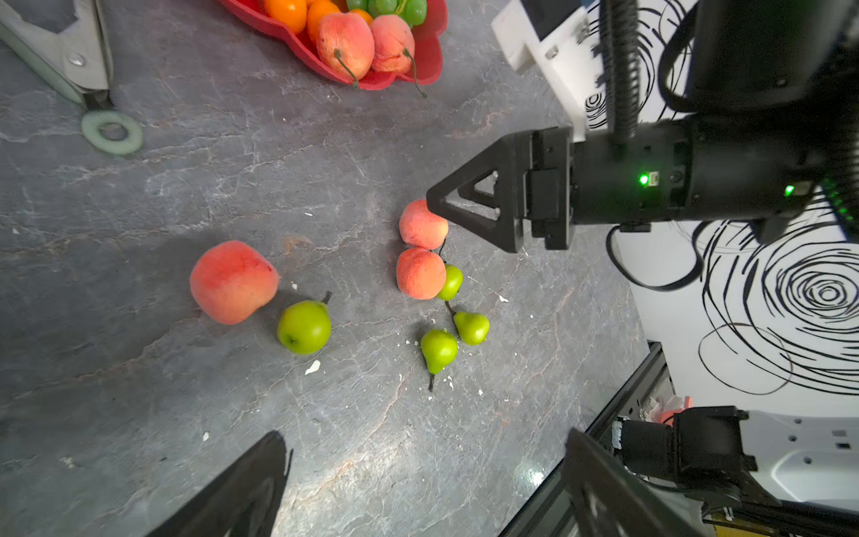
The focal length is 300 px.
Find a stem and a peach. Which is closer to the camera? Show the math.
Stem: at (338, 54), depth ≈ 22.2 cm
Peach: at (234, 276), depth ≈ 15.8 cm
Comparison: 15.8 < 22.2
Answer: peach
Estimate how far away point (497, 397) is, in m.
0.310
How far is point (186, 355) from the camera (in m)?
0.168
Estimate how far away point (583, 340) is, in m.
0.444
